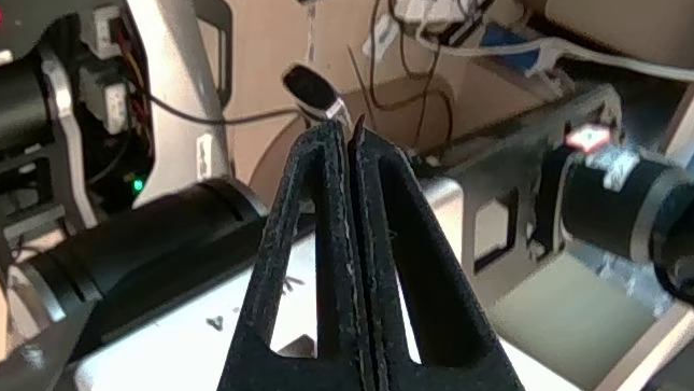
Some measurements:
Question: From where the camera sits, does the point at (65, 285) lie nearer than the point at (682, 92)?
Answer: yes

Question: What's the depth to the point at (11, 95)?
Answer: ~2.3 ft

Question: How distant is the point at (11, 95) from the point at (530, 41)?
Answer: ~3.9 ft

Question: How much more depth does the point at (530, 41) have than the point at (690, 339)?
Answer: ~2.0 ft

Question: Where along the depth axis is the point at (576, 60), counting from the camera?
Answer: ~5.1 ft

